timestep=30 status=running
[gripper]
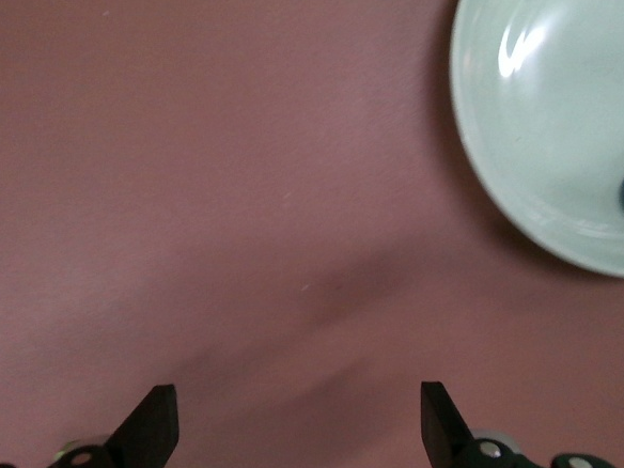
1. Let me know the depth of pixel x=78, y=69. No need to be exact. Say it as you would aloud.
twenty-two centimetres
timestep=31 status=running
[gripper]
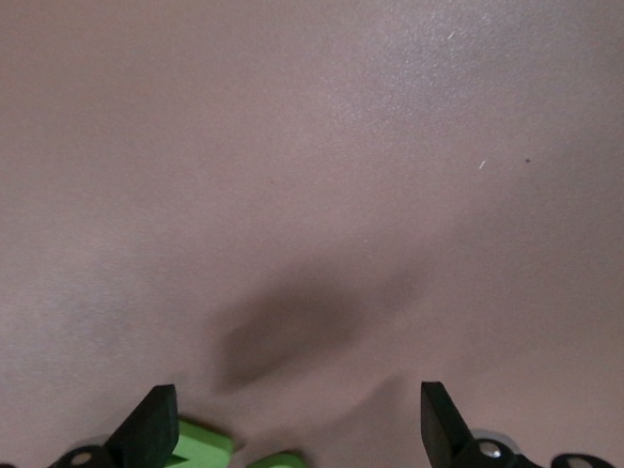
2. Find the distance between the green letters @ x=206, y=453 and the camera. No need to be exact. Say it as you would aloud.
sixteen centimetres
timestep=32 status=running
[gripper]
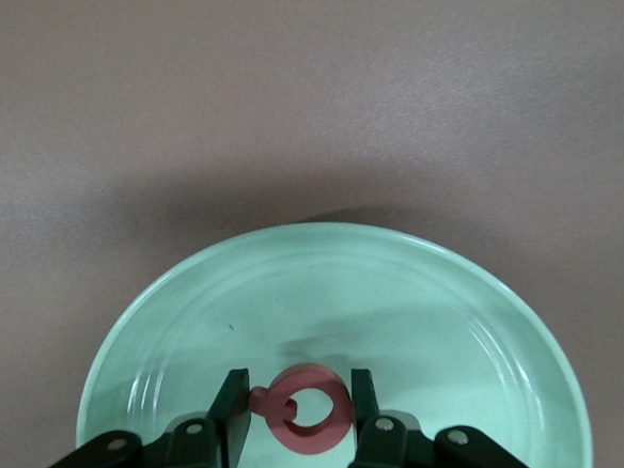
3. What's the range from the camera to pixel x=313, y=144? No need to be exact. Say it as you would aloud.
sixteen centimetres
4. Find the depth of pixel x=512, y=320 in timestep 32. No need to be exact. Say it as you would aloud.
fourteen centimetres
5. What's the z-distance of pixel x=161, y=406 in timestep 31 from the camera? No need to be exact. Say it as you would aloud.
fourteen centimetres
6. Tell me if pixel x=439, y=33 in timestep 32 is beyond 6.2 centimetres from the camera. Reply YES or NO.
YES
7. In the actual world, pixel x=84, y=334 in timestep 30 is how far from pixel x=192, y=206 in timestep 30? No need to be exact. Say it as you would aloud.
nine centimetres
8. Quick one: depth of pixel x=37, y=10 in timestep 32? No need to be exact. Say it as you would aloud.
sixteen centimetres
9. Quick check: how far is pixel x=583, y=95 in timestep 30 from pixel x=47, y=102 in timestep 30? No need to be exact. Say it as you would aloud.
twenty-seven centimetres
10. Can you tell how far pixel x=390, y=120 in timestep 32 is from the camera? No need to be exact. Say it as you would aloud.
sixteen centimetres
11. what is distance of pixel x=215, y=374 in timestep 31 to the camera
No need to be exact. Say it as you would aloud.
seventeen centimetres
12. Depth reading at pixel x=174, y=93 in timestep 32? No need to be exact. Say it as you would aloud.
sixteen centimetres
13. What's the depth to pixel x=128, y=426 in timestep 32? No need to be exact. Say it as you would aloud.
seventeen centimetres
